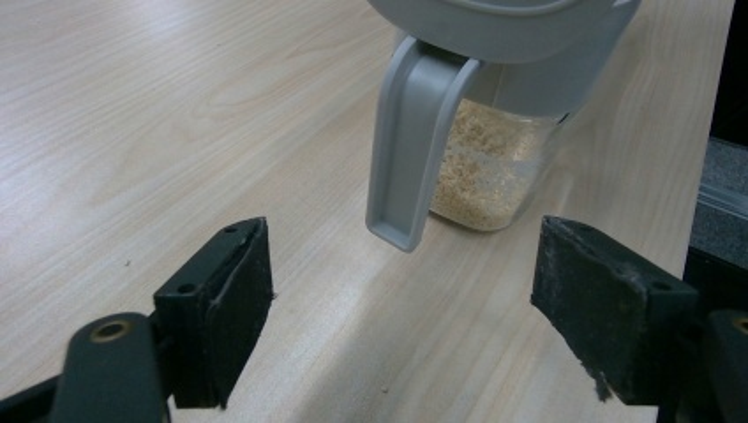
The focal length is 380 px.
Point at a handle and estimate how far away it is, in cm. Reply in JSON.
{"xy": [429, 76], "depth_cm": 10.6}
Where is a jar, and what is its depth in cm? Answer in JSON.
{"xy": [500, 145], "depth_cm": 14.0}
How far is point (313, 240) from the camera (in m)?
0.174
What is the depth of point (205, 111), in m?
0.227
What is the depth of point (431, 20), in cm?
9.8
